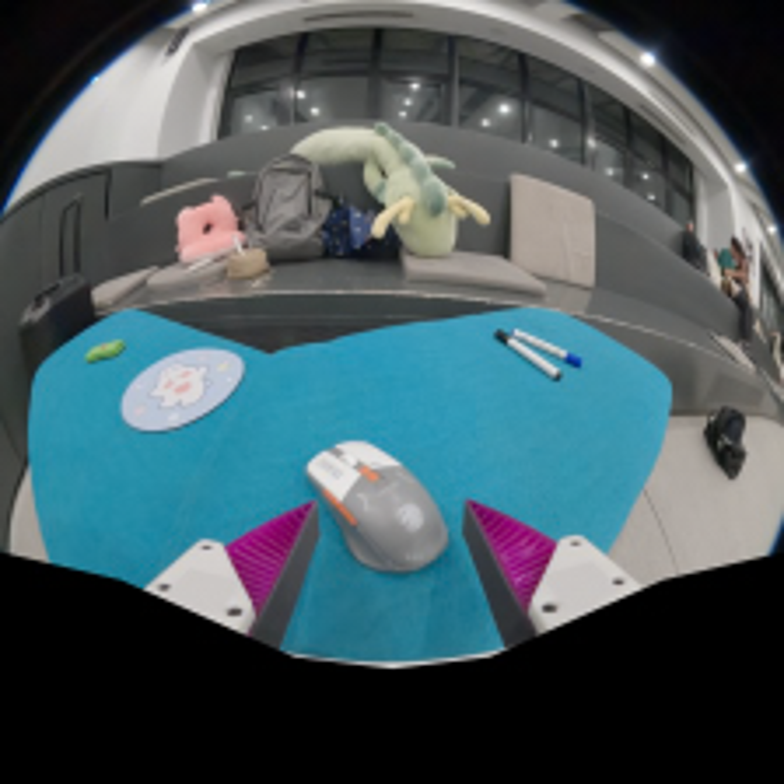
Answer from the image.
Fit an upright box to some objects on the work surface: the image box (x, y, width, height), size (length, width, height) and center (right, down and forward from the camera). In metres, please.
gray computer mouse: [308, 441, 140, 129], [0.118, 0.060, 0.039], [-0.014, 0.083, 0.213] m

